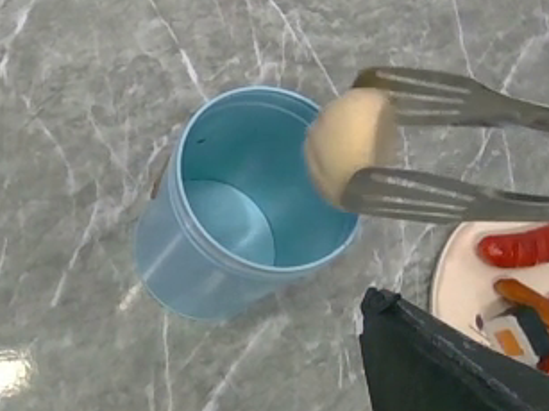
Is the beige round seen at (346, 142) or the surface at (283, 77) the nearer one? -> The beige round seen at (346, 142).
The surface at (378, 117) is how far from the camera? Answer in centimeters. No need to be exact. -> 31 centimeters.
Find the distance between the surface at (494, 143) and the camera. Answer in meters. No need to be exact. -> 0.63 meters.
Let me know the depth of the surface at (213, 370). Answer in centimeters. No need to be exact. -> 49 centimeters.
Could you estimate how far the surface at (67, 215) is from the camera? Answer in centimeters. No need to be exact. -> 49 centimeters.
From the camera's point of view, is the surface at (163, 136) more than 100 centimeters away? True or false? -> False.
